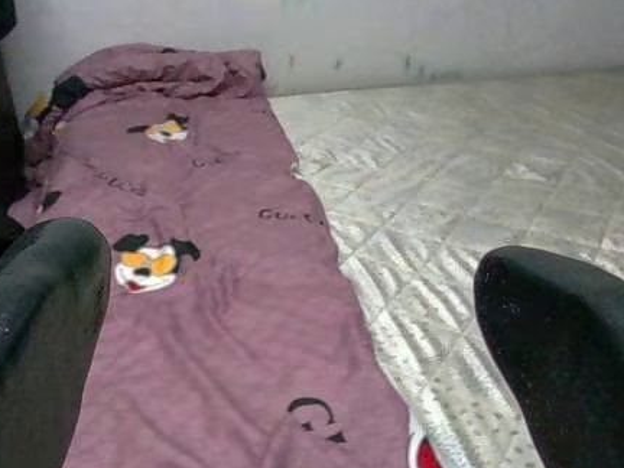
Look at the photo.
Query: Pixel <585, 133> is how far from the camera? I need it in centimeters. Leave out the unit.
Result: 124.2
Query: Pixel <286, 249> is how far from the camera? I need it in centimeters. Leave out the unit.
Result: 78.7
Query: Pixel <129, 168> is how far from the camera? I need it in centimeters. Leave out the unit.
Result: 98.5
Query: Pixel <26, 135> is how far from the camera? I need it in centimeters. Leave out the unit.
Result: 127.5
Query: Pixel <45, 133> is how far from the camera? I need it in centimeters. Leave out the unit.
Result: 123.4
Query: Pixel <279, 309> is how far from the camera? I need it in centimeters. Leave out the unit.
Result: 67.6
